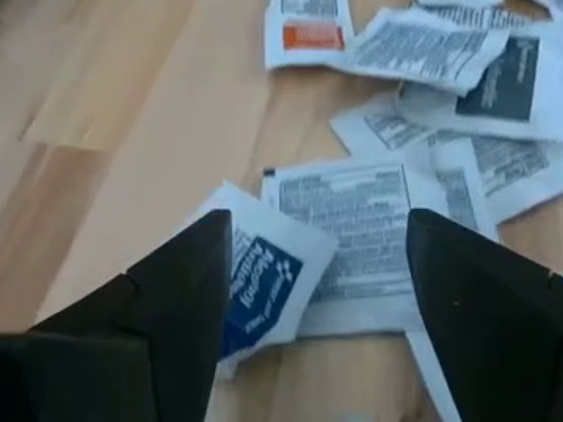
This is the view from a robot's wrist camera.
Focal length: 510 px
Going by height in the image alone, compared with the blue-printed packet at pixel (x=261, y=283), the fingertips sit higher.
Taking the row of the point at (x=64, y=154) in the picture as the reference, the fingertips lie below it.
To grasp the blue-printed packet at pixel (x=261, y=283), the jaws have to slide left.
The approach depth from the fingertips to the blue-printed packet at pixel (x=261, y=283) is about 1 centimetre.
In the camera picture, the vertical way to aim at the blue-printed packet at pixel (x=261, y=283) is down.
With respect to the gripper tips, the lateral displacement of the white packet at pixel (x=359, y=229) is 1 centimetre right.
